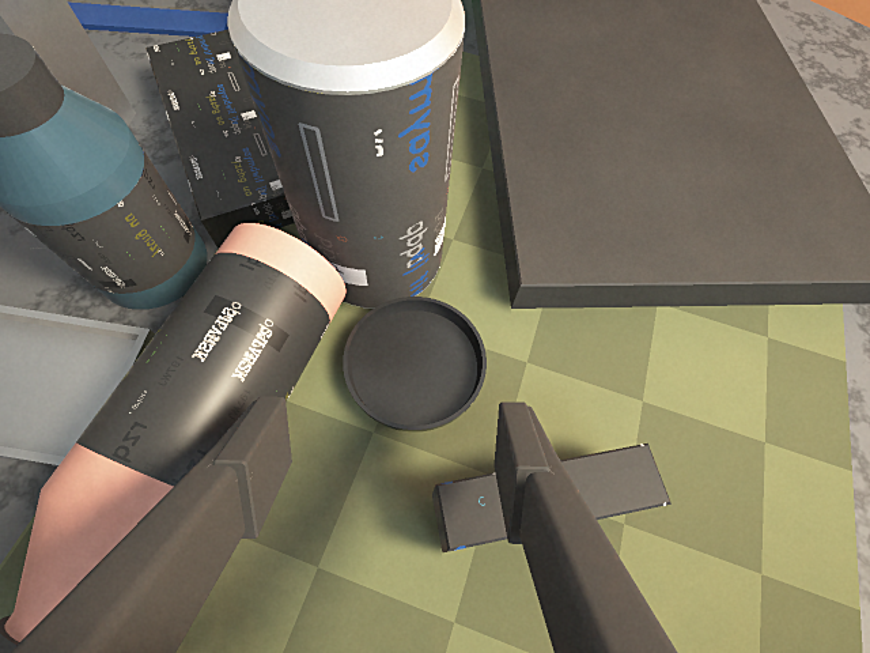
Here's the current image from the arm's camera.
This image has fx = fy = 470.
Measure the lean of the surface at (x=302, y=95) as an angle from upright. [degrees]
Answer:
1°.
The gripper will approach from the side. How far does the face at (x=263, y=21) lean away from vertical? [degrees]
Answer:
90°.
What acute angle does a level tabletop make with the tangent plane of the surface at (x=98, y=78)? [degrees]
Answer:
90°.
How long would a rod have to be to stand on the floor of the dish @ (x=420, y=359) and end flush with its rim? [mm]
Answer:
8 mm.
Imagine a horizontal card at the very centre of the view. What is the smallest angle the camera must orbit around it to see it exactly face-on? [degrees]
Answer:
26°.
